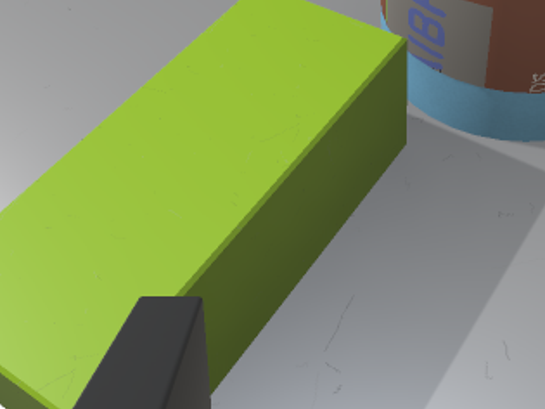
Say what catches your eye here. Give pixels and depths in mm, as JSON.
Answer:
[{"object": "block", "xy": [179, 203], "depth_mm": 131}]

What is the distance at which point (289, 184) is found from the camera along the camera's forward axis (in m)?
0.134

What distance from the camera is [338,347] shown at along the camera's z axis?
0.147 meters

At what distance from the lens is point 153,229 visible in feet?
0.421

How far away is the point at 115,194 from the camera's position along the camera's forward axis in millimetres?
134

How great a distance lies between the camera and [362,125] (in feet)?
0.490
